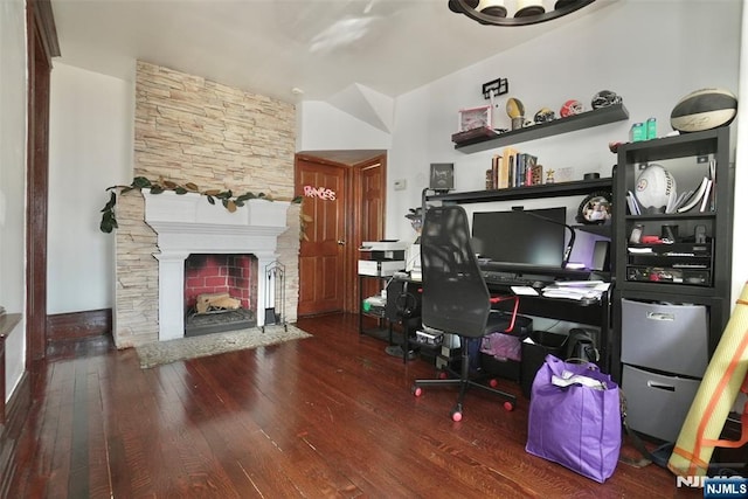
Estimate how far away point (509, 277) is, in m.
2.346
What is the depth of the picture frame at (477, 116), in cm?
294.5
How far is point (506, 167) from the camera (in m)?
2.674
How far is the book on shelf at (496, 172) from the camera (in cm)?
275.7
